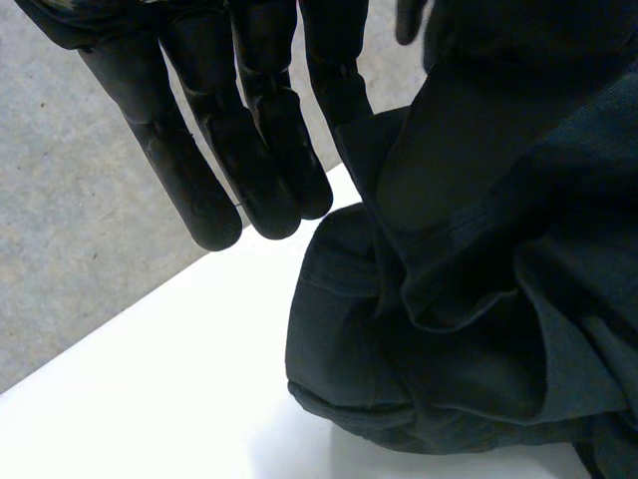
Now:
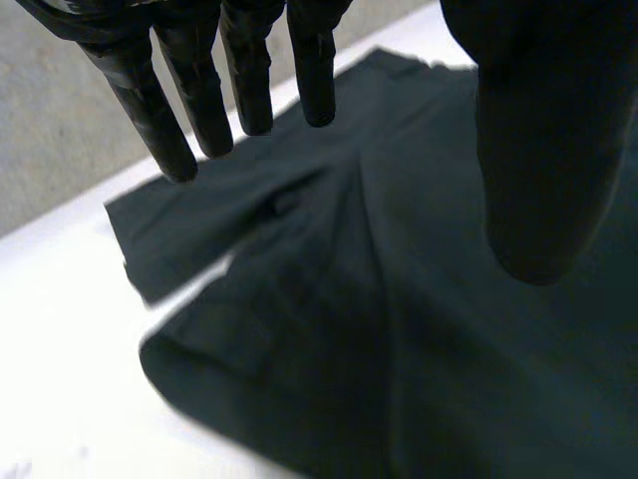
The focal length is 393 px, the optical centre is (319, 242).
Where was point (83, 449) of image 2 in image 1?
out of view
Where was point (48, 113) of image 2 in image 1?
[82, 237]
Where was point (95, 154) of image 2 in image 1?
[129, 273]
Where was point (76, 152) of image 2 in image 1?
[109, 273]
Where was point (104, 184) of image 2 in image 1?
[137, 302]
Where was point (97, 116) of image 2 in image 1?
[131, 234]
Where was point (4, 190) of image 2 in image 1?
[34, 322]
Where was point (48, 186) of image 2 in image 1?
[80, 312]
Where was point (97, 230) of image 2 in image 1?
[142, 374]
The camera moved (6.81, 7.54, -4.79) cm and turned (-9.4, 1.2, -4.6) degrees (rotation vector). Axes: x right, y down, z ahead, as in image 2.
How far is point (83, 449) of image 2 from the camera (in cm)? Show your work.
Same point in image 1: out of view, so can't triangulate
Depth by eye ≈ 21.7 cm
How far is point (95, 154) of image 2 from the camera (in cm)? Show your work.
Same point in image 1: (129, 273)
Lens distortion: small
Without the rotation = (129, 273) rotated by (9.4, -1.2, 4.6) degrees = (119, 193)
Shift in y = 193 − 154 = 39 px
Pixels from centre = 193 − 242 = -49 px
Depth = (focal length × move down − pixels from centre × move ahead) ÷ shift = (393 × 7.54 − (-49) × (-4.79)) ÷ 39 = (2963.22 − 234.71) ÷ 39 = 2728.51 ÷ 39 = 70.0 cm
